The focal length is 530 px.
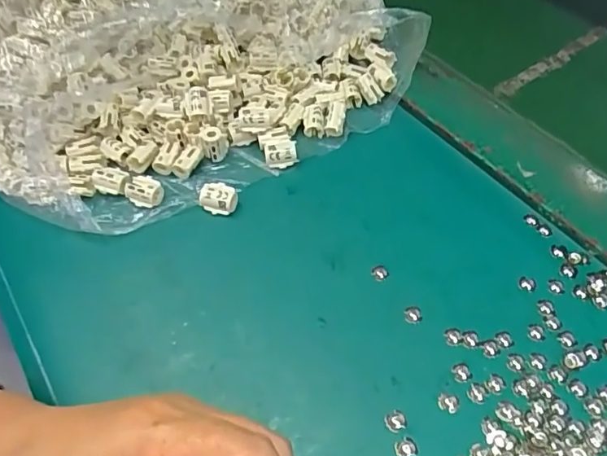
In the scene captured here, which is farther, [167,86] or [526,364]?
[167,86]

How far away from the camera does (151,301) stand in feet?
1.053

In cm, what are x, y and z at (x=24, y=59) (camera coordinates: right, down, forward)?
(-20.0, -12.1, 38.4)

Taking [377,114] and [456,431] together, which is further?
[377,114]

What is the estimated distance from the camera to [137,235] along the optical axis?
13.55 inches

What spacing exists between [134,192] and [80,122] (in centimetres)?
7.4

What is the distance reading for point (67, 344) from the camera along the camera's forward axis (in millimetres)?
318

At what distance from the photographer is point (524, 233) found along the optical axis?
1.093 feet

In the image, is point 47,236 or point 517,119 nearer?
point 47,236

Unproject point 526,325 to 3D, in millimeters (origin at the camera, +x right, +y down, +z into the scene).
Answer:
(125, 54, 295)

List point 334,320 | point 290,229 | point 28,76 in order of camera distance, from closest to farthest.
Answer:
point 334,320 < point 290,229 < point 28,76

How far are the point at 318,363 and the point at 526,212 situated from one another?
167 mm

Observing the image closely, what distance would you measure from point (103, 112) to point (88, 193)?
63 mm

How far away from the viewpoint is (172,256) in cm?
33.8

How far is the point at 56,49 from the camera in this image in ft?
1.249

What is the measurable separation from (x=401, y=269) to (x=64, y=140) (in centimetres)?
24.9

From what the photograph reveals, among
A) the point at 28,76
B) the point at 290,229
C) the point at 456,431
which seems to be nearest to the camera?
the point at 456,431

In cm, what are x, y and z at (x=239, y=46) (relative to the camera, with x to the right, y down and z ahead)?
(-5.1, -14.7, 42.7)

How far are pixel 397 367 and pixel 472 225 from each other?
108mm

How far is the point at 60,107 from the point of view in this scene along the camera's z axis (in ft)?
1.225

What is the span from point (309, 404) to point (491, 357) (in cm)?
10.1

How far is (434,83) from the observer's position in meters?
0.410

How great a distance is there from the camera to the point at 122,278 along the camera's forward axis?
33.4 centimetres
